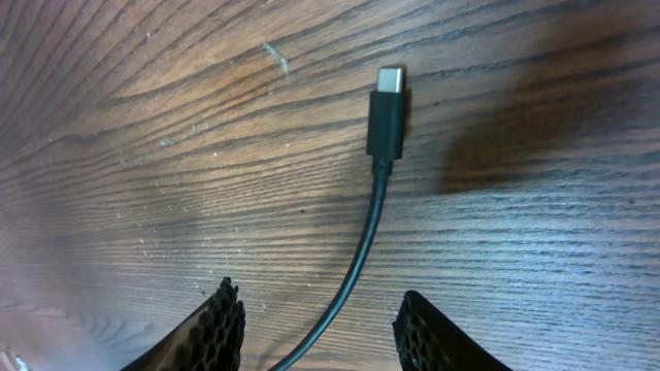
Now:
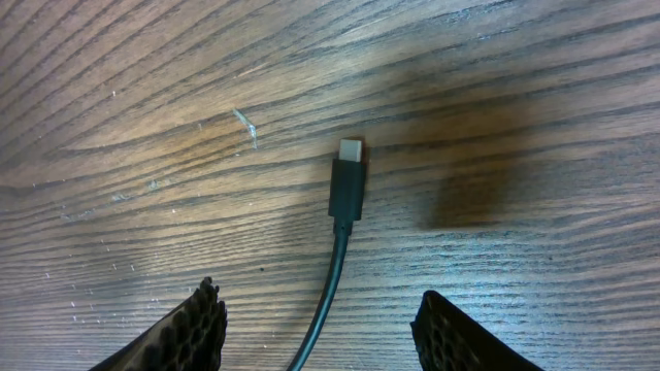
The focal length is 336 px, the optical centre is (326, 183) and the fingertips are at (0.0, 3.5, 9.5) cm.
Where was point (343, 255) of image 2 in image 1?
[383, 196]
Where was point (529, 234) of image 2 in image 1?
[606, 173]
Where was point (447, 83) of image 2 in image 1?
out of view
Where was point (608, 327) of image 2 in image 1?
out of view
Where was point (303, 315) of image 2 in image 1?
[345, 257]
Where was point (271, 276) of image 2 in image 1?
[312, 218]
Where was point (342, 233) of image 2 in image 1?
[380, 173]
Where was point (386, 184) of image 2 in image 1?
[431, 118]
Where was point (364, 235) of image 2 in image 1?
[406, 176]
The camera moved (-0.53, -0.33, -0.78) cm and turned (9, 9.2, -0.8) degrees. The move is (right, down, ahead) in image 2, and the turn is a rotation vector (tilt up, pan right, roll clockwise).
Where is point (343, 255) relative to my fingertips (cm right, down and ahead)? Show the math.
Match in image 1: (383, 196)
Lens distortion: small
Corrected for the turn = (383, 196) rotated by (-9, -9.2, 0.8) degrees = (328, 250)
Disparity in x = 328 - 343 = -15 px
Pixels from centre = 328 - 326 = 2 px
Depth = (focal length × move right - pixels from centre × move ahead) / disparity = (336 × (-0.53) - 2 × (-0.78)) / (-15) = (-178.08 - (-1.56)) / (-15) = -176.52 / (-15) = 11.8 cm
Right of the camera = (x - centre x) × depth / focal length = (343 - 326) × 11.8 / 336 = 0.6 cm
Down from the camera = (y - centre y) × depth / focal length = (255 - 183) × 11.8 / 336 = 2.5 cm
From the fingertips = (right, down, depth) - fingertips = (0.6, 2.5, 11.8) - (0.0, 3.5, 9.5) = (0.6, -1.0, 2.3) cm
If I closed now, would that point be between the fingertips? no
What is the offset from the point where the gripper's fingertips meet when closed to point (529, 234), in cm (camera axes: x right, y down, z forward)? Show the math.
Match in image 1: (606, 173)
Lens distortion: small
Corrected for the turn = (606, 173) rotated by (-9, -9.2, 0.8) degrees = (526, 228)
Disparity in y = 228 - 234 = -6 px, too small to triangulate
Estimated depth ≈ 10.6 cm
Right of the camera = (x - centre x) × depth / focal length = (529 - 326) × 10.6 / 336 = 6.4 cm
Down from the camera = (y - centre y) × depth / focal length = (234 - 183) × 10.6 / 336 = 1.6 cm
From the fingertips = (right, down, depth) - fingertips = (6.4, 1.6, 10.6) - (0.0, 3.5, 9.5) = (6.4, -1.9, 1.1) cm
If I closed now, would that point be between the fingertips? no
